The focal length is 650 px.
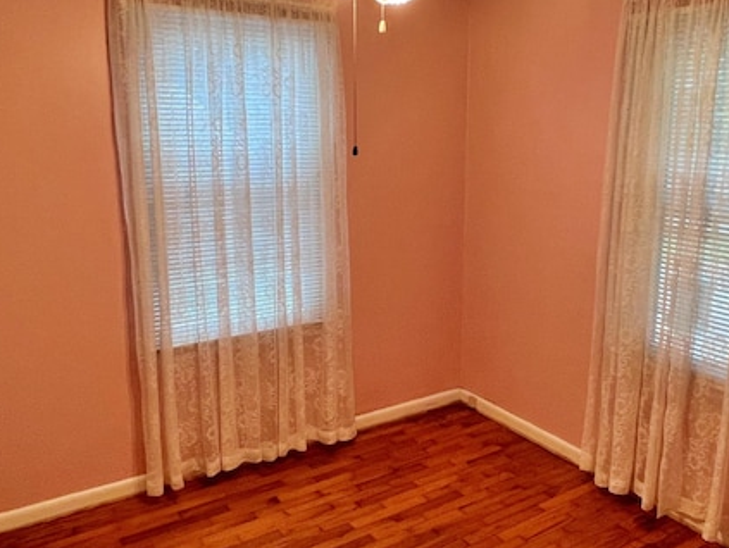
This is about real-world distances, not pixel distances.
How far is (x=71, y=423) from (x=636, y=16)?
9.56 ft

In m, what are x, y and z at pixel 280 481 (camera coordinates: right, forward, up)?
(-0.39, 3.18, -0.97)

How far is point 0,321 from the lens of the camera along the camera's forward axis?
272cm

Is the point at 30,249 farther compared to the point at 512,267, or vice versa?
the point at 512,267

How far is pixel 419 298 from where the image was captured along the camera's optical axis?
371 cm

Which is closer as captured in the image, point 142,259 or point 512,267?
point 142,259

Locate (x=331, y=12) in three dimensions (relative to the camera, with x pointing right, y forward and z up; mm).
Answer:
(-149, 3041, 1224)

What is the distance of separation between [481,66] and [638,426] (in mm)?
2012

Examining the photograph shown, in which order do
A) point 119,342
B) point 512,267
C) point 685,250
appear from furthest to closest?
point 512,267
point 119,342
point 685,250

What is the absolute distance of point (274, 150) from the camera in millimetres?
3003

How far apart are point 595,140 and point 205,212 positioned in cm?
178

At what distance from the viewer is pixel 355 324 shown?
3525 mm

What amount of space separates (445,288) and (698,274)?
158 cm

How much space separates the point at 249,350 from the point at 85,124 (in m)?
1.20

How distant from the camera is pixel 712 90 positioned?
229 cm

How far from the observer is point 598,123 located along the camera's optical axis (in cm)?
287

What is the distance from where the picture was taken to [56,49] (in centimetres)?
262

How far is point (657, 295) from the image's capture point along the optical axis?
265 cm

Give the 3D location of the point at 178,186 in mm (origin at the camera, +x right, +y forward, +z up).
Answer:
(-783, 2861, 374)

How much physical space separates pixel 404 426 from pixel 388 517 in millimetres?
883

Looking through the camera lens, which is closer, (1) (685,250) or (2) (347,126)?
(1) (685,250)

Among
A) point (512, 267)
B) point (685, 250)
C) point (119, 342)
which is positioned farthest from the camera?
point (512, 267)

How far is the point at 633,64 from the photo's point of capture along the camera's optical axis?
2589 millimetres
